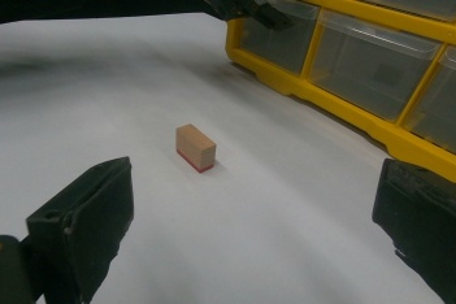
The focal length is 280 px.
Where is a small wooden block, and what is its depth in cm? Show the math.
Pixel: (195, 148)
Endpoints: (176, 129), (213, 164)
Span in pixels = sqrt((213 - 176)**2 + (164 - 129)**2) = 51 px
Actual span ~ 4.2 cm
Depth = focal length * actual span / span in pixels = 280 * 4.2 / 51 = 23.1 cm
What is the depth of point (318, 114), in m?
0.330
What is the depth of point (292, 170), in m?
0.246
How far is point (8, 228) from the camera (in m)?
0.175
